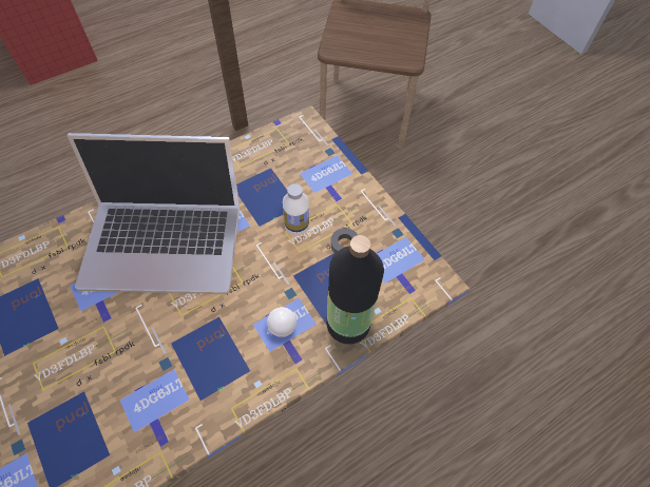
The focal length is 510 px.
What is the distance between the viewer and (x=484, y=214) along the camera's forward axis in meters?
2.24

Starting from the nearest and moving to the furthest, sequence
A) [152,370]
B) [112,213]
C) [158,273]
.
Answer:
[152,370] < [158,273] < [112,213]

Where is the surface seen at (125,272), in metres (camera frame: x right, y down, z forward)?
(-0.413, 0.060, 1.051)

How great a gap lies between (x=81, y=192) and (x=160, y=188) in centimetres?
138.3

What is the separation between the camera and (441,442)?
175.1cm

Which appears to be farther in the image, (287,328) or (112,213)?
(112,213)

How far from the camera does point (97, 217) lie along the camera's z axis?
1.12m

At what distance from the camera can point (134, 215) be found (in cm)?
112.4

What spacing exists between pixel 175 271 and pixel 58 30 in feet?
6.68

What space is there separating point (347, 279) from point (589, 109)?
2.35 meters

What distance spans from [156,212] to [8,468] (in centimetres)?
54.8

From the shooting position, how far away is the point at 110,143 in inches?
39.58

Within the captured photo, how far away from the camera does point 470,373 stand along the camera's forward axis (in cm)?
187.6

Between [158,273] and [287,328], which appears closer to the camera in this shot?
[287,328]

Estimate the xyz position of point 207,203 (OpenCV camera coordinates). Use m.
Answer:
(-0.261, -0.087, 1.128)

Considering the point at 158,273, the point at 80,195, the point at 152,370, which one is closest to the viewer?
the point at 152,370

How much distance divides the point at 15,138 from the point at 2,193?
0.32m

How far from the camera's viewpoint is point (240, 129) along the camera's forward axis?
2464 millimetres

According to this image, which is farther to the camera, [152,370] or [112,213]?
[112,213]

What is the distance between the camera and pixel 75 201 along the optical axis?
88.13 inches

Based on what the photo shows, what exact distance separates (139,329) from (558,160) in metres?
2.11

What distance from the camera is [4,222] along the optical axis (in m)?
2.18

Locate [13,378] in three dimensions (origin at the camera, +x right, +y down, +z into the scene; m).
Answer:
(-0.580, 0.252, 0.948)
